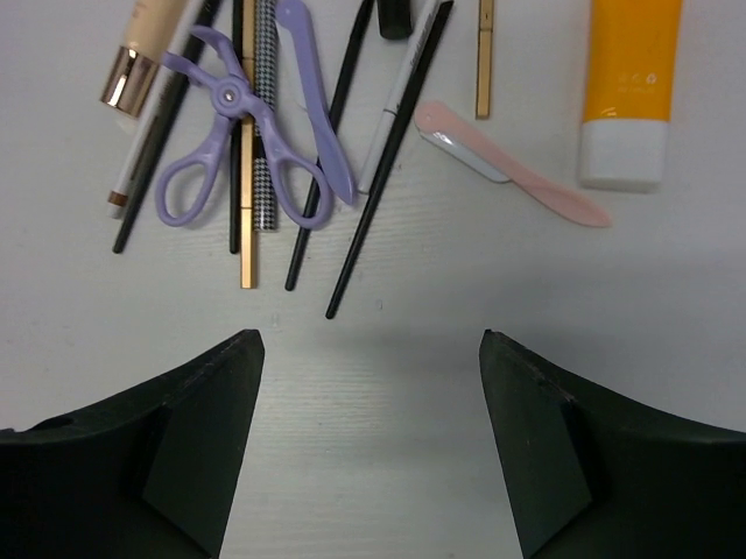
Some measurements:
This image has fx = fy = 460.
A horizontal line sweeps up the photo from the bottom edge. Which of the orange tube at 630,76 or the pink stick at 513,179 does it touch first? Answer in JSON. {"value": "the pink stick"}
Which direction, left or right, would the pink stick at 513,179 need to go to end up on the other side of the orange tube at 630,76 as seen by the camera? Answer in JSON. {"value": "right"}
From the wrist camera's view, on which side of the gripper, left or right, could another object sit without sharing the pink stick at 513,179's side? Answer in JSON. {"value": "left"}
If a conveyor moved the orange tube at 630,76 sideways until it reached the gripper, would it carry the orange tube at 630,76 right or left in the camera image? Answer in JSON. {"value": "left"}
